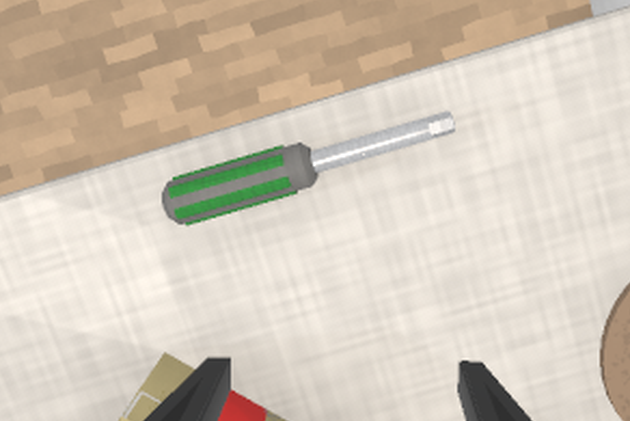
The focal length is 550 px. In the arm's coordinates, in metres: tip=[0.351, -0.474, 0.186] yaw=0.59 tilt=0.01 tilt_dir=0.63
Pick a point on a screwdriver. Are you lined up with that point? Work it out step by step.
Screwdriver: pixel (283, 171)
Spot straight below the gripper: (350, 243)
Offset right in the picture: about -0.026 m
Offset up in the picture: about 0.035 m
Picture right, in the arm's axes = (cos(yaw), sin(yaw)) = (cos(0.59), sin(0.59)) = (0.831, 0.556)
Picture up, in the arm's axes = (-sin(yaw), cos(yaw)) = (-0.556, 0.831)
Move = offset right * picture right + offset up * picture up = -0.026 * (0.831, 0.556) + 0.035 * (-0.556, 0.831) = (-0.041, 0.015) m
Target = tip + move = (0.351, -0.474) + (-0.041, 0.015) = (0.310, -0.459) m
Length of the move = sqrt((-0.041)^2 + 0.015^2) = 0.044 m
Lined up (within 0.02 m)? 0.044 >= 0.02, so no
